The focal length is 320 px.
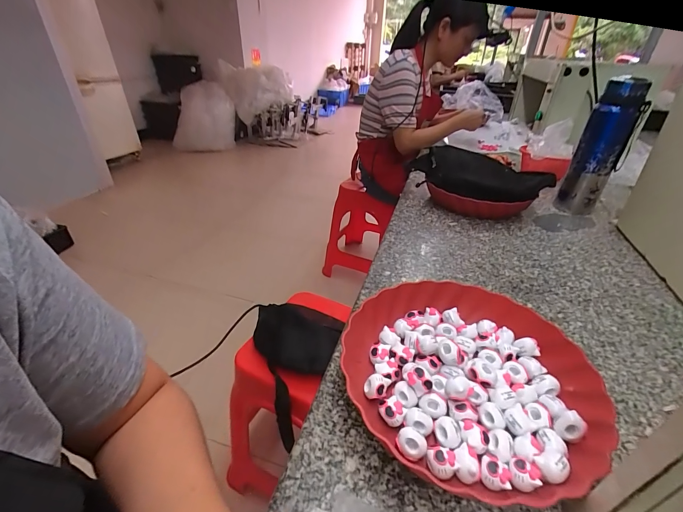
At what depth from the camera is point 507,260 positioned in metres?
0.574

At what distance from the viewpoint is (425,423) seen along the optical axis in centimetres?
29.3

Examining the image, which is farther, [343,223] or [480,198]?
[343,223]

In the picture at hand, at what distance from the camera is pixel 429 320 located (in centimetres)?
40.8

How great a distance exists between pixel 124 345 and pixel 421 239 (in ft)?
1.662

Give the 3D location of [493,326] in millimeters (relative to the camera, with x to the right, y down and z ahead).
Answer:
(185, 86, 395)

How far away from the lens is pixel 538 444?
0.278 m

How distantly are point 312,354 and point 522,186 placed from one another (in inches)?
22.32

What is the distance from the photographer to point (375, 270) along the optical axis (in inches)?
20.85

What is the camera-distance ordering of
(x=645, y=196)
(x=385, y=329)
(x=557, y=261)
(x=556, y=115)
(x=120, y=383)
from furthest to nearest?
(x=556, y=115) > (x=645, y=196) > (x=557, y=261) > (x=385, y=329) > (x=120, y=383)

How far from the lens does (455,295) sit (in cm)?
42.2

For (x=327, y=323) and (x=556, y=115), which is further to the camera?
(x=556, y=115)

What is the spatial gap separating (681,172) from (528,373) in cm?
55.8

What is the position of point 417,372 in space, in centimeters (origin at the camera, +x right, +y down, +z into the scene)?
(7.3, 11.2, 31.2)

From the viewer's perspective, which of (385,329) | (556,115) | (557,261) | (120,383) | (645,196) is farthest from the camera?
(556,115)

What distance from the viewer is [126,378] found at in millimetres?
258

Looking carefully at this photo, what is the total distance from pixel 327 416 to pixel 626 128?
0.798 metres

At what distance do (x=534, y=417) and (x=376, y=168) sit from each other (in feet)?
4.128

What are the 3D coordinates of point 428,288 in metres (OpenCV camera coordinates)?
(0.114, 0.042, 0.423)

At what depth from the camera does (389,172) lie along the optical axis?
55.79 inches

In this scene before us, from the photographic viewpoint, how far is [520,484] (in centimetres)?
25.1

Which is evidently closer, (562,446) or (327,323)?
(562,446)

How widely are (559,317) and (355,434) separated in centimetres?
33.9
